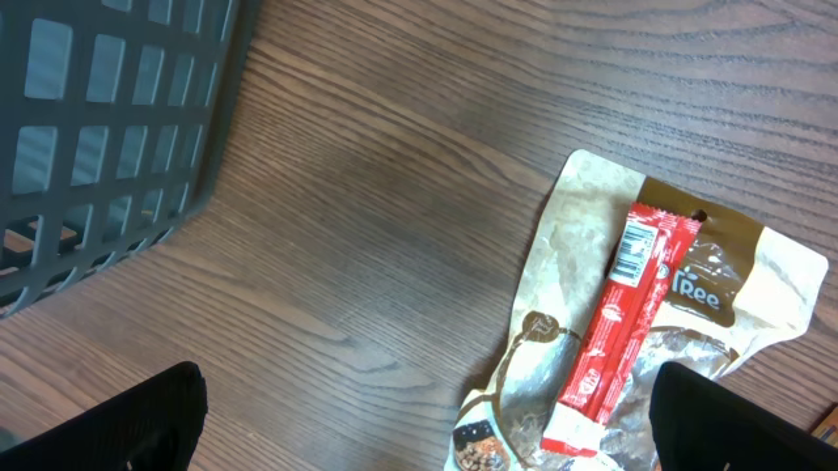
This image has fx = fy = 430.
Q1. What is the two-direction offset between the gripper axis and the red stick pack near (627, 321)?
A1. Right 11.2 centimetres, down 6.9 centimetres.

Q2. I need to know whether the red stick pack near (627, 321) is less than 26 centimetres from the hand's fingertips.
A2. Yes.

